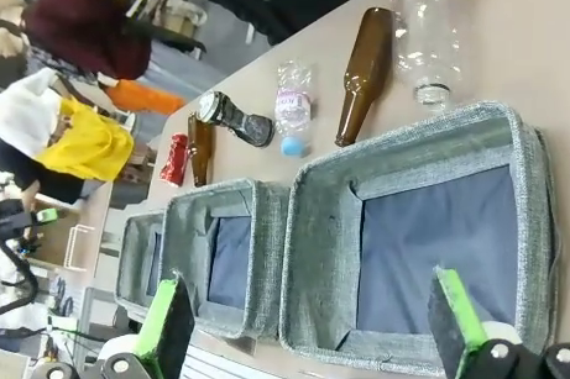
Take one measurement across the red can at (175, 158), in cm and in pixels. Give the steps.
True span ≈ 12.7 cm
Edges: (170, 183), (182, 133)
Apparent span = √((182 − 170)² + (183 − 133)²) = 51 px
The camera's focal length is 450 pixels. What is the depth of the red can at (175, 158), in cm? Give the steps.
Depth = focal length × true span ÷ apparent span = 450 × 12.7 ÷ 51 = 112.1 cm
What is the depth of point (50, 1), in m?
1.82
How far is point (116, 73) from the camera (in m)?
2.20
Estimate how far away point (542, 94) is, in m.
0.40
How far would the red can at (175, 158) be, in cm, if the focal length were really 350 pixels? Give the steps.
Depth = focal length × true span ÷ apparent span = 350 × 12.7 ÷ 51 = 87.2 cm
